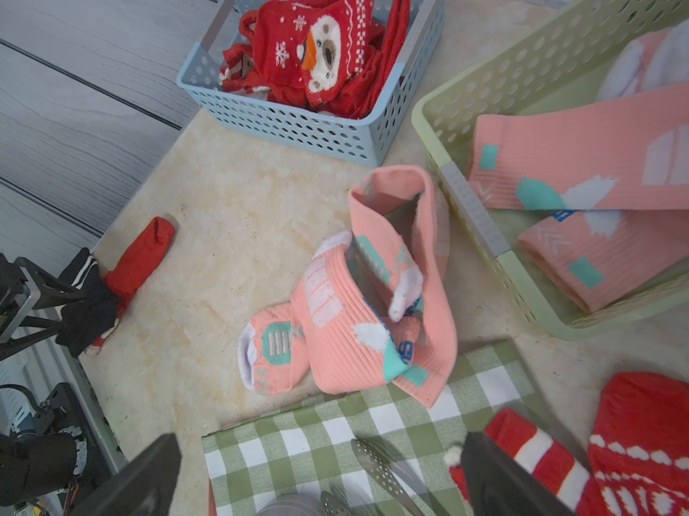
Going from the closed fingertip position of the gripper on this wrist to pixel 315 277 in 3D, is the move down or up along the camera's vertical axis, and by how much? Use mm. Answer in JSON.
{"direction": "up", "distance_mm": 38}

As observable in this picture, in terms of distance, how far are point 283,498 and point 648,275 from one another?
0.349 metres

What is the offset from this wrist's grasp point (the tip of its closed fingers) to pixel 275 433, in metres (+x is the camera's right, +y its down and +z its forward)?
(-0.063, 0.108, 0.184)

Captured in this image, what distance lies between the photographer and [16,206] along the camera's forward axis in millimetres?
410

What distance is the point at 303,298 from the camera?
0.896 ft

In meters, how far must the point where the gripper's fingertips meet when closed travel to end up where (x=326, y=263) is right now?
0.177

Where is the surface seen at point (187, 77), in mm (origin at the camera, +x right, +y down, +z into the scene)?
(-204, -215, 369)

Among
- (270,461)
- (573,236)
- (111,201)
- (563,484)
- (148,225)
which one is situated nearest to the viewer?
(563,484)

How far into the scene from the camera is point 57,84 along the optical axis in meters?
0.382

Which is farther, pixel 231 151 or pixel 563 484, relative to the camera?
pixel 231 151

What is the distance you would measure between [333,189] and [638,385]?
31.1 cm

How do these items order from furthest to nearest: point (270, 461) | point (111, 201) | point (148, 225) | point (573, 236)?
point (111, 201) > point (148, 225) > point (270, 461) > point (573, 236)

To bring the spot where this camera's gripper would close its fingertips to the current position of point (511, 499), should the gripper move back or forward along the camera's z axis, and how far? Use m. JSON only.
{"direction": "back", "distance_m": 0.023}

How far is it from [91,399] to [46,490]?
0.337 ft

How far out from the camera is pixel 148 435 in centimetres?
33.2

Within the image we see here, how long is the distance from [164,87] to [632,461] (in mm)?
693

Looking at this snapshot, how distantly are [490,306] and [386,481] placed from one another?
169mm

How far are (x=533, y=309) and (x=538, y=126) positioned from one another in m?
0.167

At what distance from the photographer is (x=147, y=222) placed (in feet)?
1.438

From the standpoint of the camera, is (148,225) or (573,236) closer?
(573,236)

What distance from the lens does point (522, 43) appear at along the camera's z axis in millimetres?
250

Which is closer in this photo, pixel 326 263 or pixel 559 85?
pixel 326 263

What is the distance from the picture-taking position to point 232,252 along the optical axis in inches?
14.78

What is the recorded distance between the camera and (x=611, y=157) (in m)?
0.248

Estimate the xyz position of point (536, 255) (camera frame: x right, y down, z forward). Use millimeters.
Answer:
(163, -1, 263)

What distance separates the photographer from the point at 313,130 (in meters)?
0.325

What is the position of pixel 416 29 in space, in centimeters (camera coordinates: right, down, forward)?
(6.3, -19.2, 27.9)
